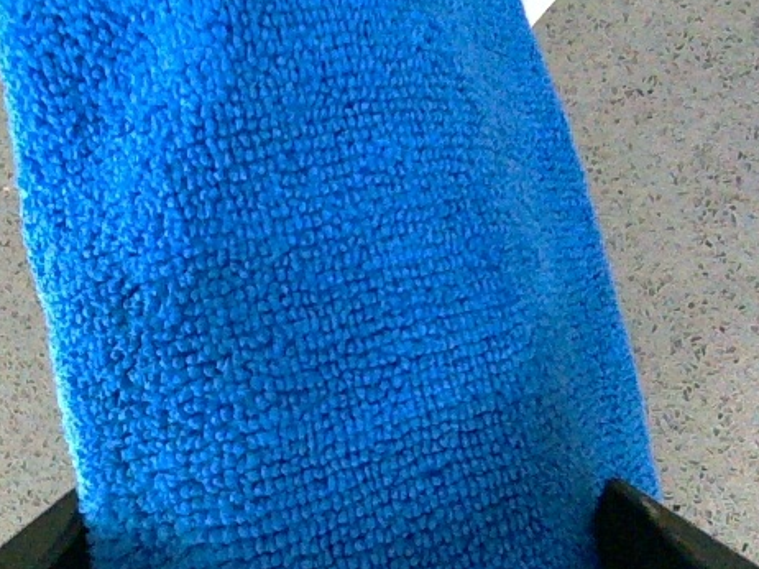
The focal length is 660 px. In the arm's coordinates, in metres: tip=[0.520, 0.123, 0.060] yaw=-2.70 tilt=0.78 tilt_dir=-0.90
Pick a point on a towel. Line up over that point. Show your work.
Towel: pixel (319, 324)
Spot straight below the gripper: (342, 503)
Offset right in the image ≈ 0.000 m
Offset up in the image ≈ 0.021 m
Image right, in the arm's axes = (cos(yaw), sin(yaw)) = (cos(-2.70), sin(-2.70)) = (-0.904, -0.427)
Image up, in the arm's axes = (-sin(yaw), cos(yaw)) = (0.427, -0.904)
Move = offset right · image right + offset up · image up = 0.000 · (-0.904, -0.427) + 0.021 · (0.427, -0.904) = (0.009, -0.019) m
New position = tip + move = (0.520, 0.123) + (0.009, -0.019) = (0.529, 0.104) m
Length of the move = √(0.009² + (-0.019)²) = 0.021 m
Lined up before the move (within 0.02 m)? 0.021 ≥ 0.02, so no
